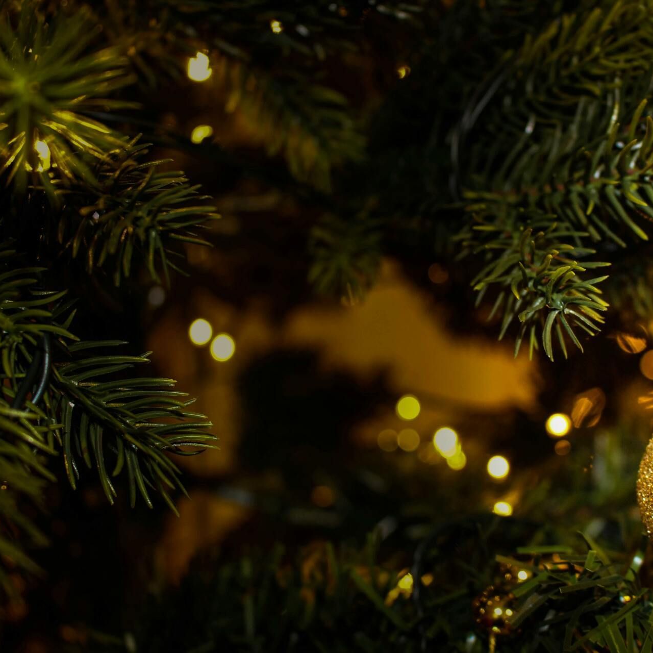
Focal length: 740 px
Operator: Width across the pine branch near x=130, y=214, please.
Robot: Around 4.4 centimetres across.
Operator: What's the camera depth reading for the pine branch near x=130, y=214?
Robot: Somewhere near 20.2 centimetres.
